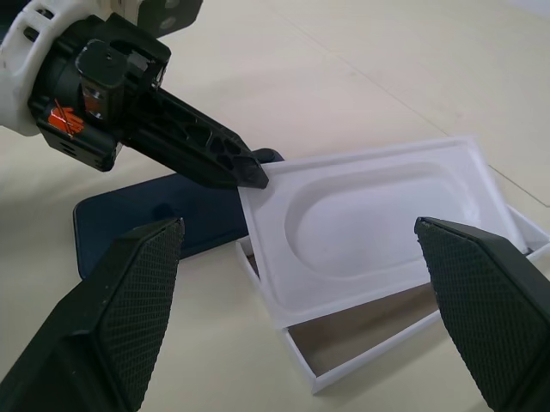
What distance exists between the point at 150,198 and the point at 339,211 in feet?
0.446

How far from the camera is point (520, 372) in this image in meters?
0.061

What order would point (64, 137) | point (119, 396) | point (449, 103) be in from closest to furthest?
point (119, 396), point (64, 137), point (449, 103)

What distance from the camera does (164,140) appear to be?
0.533 feet

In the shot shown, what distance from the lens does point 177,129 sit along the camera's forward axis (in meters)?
0.163

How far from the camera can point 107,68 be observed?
125mm

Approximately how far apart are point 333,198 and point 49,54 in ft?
0.490

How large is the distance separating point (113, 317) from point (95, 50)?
107 millimetres

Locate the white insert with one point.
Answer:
[378, 215]

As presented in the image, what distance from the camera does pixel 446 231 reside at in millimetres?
86

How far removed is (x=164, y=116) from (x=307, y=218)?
90mm

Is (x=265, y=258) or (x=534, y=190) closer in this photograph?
(x=265, y=258)

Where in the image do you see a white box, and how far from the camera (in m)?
(361, 342), 0.172 m

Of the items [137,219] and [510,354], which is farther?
[137,219]

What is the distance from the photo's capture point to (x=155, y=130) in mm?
158

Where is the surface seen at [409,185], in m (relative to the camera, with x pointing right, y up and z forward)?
(0.088, 0.012, 0.213)

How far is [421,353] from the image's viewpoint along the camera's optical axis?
16.4 cm

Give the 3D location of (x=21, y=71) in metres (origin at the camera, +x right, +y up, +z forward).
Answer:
(-0.096, 0.052, 0.129)

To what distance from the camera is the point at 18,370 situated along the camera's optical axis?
5.3 cm
